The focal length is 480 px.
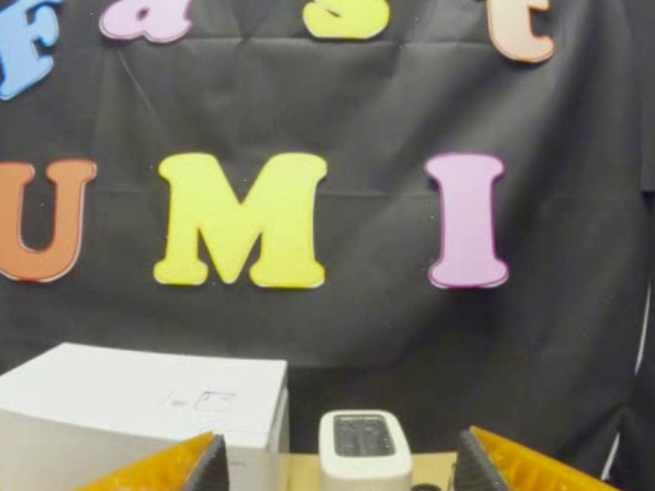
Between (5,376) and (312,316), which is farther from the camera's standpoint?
(312,316)

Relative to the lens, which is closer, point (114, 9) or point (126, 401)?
point (126, 401)

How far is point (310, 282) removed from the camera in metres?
0.958

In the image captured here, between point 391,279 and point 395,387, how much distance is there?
26.6 cm

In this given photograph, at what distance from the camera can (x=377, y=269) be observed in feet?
3.107

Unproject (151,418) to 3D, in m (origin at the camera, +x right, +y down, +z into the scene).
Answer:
(-0.214, 0.236, 0.498)

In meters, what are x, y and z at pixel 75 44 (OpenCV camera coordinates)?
(-0.594, -0.545, 0.887)

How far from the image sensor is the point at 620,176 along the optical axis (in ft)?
2.943

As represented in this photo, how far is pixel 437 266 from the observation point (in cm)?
93.5

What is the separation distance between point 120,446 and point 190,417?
0.098 metres

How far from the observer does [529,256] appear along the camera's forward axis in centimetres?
92.9

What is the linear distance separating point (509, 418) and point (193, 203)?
891 mm

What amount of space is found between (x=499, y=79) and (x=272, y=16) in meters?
0.529

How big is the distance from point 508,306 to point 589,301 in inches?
7.88

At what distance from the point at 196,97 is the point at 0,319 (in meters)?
0.721

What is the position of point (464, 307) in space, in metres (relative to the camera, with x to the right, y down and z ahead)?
(0.287, 0.147, 0.939)

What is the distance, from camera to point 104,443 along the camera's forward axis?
459 millimetres

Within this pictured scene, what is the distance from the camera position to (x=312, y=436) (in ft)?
3.136

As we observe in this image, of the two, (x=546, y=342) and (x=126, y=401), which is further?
(x=546, y=342)

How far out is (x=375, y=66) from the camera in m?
0.933

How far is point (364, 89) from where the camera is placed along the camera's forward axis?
0.942 metres
